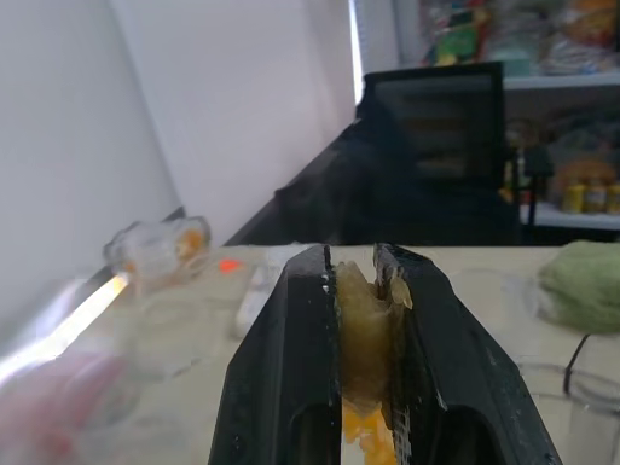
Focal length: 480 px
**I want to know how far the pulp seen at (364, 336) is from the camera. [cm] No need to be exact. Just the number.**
8

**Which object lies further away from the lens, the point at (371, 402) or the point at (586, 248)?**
point at (586, 248)

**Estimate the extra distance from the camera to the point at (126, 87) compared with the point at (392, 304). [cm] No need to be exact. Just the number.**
83

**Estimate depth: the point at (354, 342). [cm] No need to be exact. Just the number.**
8

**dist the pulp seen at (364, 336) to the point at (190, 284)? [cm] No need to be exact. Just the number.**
67

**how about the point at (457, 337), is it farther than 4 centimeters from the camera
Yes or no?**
yes

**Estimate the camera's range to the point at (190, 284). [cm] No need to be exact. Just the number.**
71

